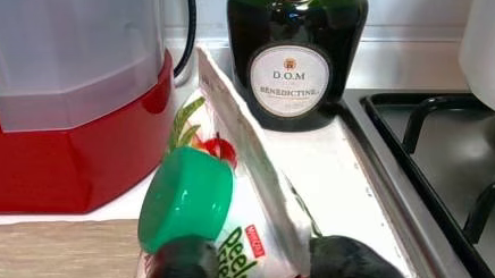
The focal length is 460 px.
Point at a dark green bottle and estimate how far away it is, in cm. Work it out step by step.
Position in the image: (298, 3)
Edge pixels: (229, 35), (360, 35)
Size in pixels = 360 − 229 = 131 px
Physical size ≈ 9.4 cm
Distance = focal length × physical size ÷ size in pixels = 460 × 9.4 ÷ 131 = 33.0 cm
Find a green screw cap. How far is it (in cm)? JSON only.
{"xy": [189, 194], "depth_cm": 10.6}
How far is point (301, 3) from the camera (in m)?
0.303
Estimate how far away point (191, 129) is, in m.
0.140
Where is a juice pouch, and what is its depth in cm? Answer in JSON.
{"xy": [217, 188], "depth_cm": 10.8}
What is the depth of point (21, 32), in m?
0.208
